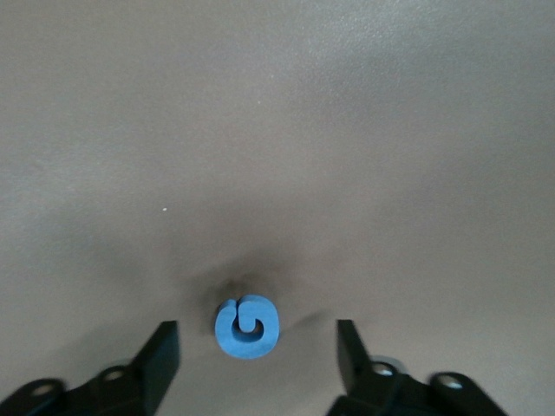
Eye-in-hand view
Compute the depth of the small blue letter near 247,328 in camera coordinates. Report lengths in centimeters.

16.3

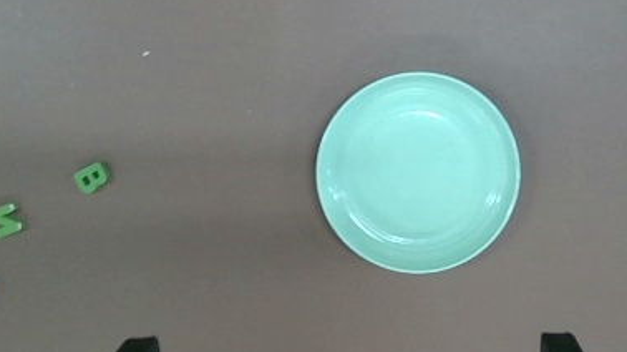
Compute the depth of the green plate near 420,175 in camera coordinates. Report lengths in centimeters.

64.7

